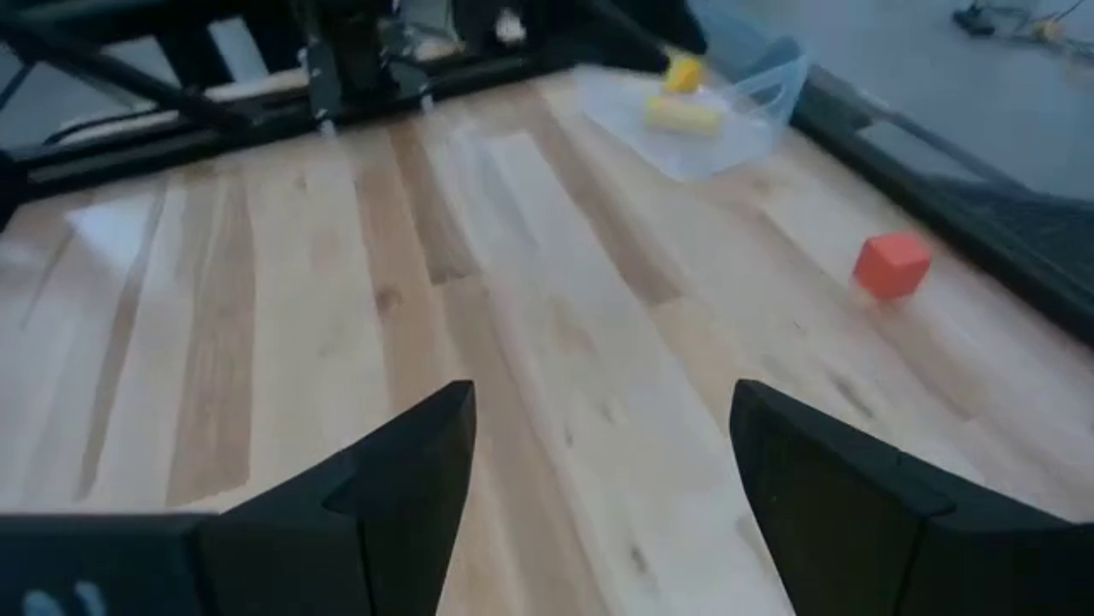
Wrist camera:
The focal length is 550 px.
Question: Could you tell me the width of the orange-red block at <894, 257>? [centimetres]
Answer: 4.6 cm.

